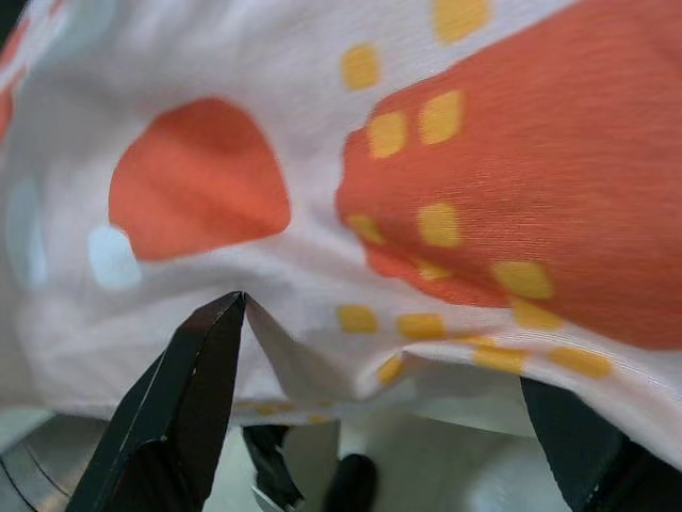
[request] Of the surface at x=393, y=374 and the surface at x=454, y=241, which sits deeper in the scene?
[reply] the surface at x=393, y=374
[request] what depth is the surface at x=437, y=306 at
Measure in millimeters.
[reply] 83 mm
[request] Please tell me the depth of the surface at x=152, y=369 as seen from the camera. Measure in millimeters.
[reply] 81 mm
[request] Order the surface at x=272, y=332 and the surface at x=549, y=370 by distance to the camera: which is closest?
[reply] the surface at x=549, y=370
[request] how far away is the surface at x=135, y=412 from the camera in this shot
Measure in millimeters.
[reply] 73 mm
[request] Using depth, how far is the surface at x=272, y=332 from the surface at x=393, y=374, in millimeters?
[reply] 33 mm
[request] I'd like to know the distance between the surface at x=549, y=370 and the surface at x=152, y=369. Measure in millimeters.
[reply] 71 mm
